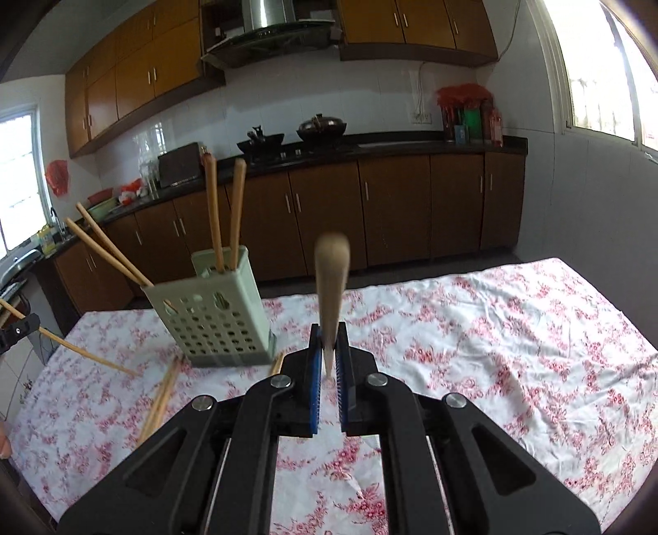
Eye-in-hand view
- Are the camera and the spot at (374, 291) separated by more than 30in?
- No
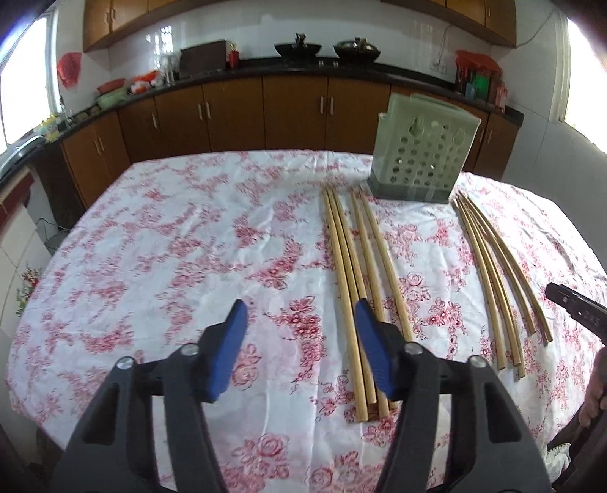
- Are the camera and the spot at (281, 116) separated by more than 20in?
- Yes
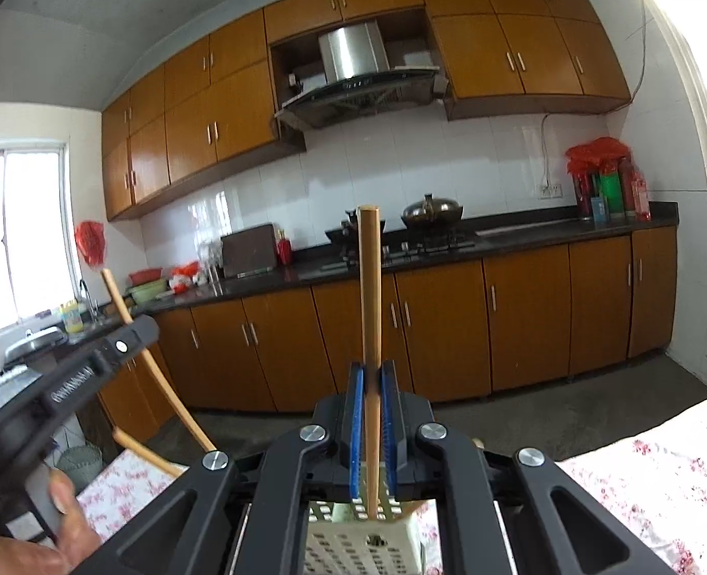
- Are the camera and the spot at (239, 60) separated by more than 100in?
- No
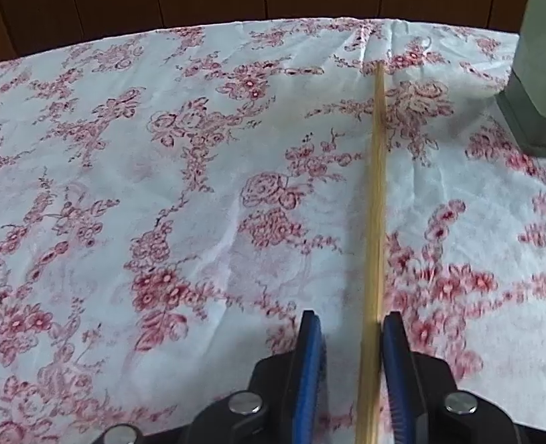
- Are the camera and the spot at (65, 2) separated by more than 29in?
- Yes
